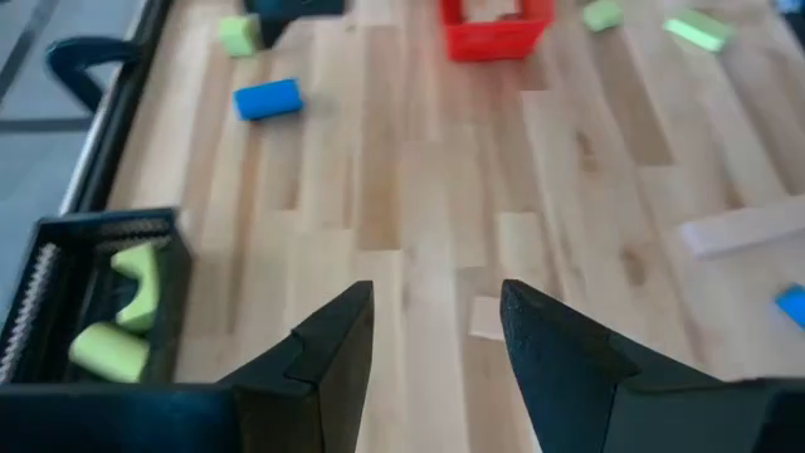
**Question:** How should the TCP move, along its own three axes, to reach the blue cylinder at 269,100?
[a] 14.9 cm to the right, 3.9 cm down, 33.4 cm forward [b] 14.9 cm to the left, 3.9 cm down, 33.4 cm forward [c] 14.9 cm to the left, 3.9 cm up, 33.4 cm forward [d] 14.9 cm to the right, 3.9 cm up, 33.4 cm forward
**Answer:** c

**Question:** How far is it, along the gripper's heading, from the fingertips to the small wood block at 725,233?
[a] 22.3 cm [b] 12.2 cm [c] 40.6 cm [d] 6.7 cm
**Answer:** a

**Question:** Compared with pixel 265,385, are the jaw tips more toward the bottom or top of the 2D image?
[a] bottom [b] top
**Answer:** b

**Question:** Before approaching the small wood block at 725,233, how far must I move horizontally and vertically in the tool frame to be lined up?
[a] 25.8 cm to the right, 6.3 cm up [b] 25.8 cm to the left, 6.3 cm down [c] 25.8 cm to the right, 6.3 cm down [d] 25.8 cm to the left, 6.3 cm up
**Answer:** c

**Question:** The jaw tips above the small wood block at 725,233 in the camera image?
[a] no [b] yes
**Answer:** a

